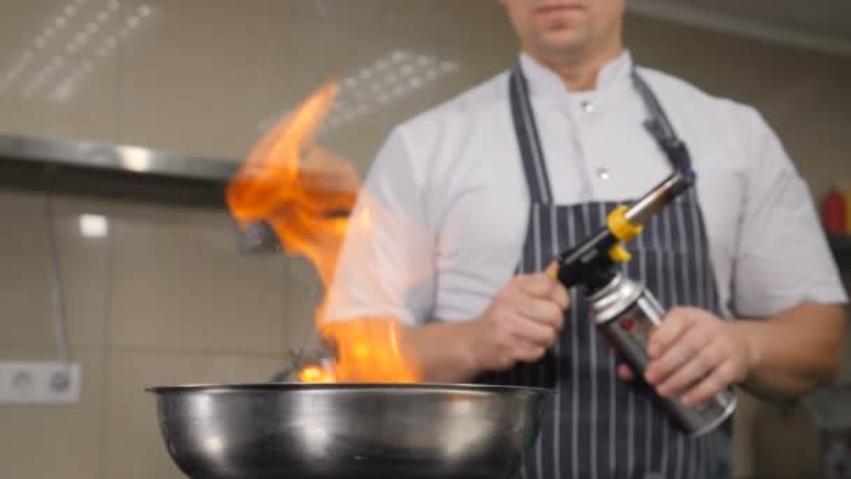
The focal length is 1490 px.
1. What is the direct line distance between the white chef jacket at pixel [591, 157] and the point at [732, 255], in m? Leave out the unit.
0.19
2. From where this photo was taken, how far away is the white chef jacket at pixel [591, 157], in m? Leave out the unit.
1.62
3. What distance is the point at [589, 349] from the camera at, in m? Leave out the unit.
1.53
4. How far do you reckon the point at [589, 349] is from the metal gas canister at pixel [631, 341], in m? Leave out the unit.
0.12
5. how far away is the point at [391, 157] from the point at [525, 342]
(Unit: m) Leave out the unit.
0.34
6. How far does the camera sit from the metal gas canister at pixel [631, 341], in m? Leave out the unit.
1.41
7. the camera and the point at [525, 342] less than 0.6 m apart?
no
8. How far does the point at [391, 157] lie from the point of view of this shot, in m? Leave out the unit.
1.66
